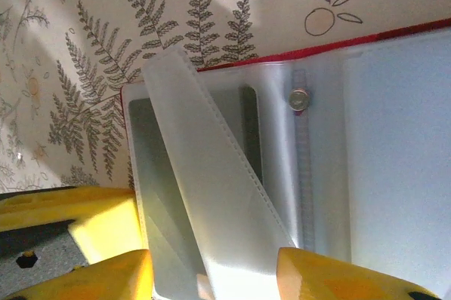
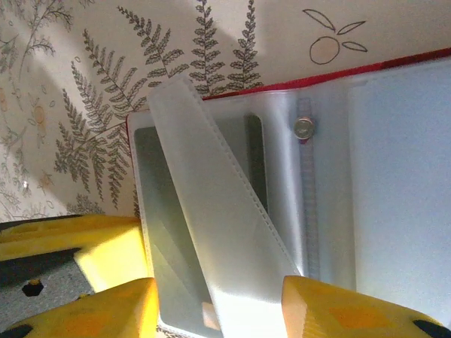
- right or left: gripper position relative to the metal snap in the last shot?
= left
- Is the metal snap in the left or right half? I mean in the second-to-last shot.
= right
